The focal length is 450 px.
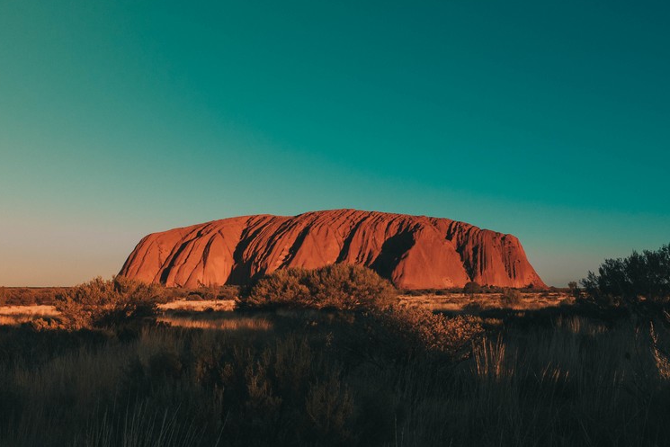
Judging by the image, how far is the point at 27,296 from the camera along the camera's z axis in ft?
115

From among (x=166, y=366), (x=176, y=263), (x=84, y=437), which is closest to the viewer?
(x=84, y=437)

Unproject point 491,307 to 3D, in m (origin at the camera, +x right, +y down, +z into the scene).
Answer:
(7.98, 4.31, 22.56)

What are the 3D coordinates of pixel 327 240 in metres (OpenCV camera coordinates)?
(-1.21, 3.18, 78.37)

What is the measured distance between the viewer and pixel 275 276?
69.5ft

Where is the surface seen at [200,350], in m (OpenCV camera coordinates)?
(-1.36, 1.29, 4.53)

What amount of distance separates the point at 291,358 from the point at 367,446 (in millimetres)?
957

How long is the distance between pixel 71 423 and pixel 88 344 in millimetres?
6273

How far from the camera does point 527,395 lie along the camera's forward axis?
509cm

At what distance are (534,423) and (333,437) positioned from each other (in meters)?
2.01

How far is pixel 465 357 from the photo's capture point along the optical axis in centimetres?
672

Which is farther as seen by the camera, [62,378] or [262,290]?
[262,290]

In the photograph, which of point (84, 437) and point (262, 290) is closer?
point (84, 437)

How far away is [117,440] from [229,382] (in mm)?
933

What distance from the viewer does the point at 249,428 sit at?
127 inches

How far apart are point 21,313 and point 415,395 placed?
22.4 metres

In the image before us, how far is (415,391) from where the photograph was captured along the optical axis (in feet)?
19.0

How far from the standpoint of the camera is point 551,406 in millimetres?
4378

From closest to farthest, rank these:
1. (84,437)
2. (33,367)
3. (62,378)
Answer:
(84,437), (62,378), (33,367)

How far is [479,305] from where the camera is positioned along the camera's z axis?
2437cm

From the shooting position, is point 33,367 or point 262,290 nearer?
point 33,367

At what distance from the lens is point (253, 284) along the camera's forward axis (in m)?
23.7

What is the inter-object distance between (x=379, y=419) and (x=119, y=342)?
8742mm
